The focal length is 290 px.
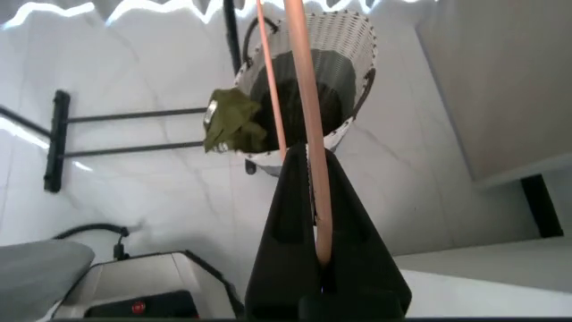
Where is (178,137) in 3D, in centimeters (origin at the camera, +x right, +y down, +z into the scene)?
(-41.3, -9.2, 113.9)

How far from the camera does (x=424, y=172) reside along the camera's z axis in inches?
45.49

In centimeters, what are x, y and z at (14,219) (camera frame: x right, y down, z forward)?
(-94.9, 20.9, 101.0)

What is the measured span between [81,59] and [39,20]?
0.276 metres

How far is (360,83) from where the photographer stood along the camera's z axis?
84.1cm

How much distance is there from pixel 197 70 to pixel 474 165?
3.926 feet

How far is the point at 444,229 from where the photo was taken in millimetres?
1098

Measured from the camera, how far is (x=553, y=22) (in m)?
0.840

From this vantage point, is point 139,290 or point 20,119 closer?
point 139,290

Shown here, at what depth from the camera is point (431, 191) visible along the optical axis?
113.5 cm

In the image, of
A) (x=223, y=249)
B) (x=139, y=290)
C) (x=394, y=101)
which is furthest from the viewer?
(x=394, y=101)

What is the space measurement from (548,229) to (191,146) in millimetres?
1395

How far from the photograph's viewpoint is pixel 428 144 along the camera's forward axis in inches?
46.91

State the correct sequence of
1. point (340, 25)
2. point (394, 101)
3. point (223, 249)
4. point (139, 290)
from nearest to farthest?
point (139, 290) → point (340, 25) → point (223, 249) → point (394, 101)

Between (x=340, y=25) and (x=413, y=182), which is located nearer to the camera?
(x=340, y=25)

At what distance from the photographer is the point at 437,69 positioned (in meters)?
1.271

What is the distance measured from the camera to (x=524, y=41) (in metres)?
0.920

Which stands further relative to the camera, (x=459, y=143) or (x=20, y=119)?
(x=459, y=143)

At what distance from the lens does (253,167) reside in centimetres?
110.5

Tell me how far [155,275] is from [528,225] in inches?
53.03

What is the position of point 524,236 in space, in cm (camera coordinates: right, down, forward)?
(93.0, 29.3, 109.6)

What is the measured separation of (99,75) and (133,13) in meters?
0.329

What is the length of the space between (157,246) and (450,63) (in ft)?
4.486
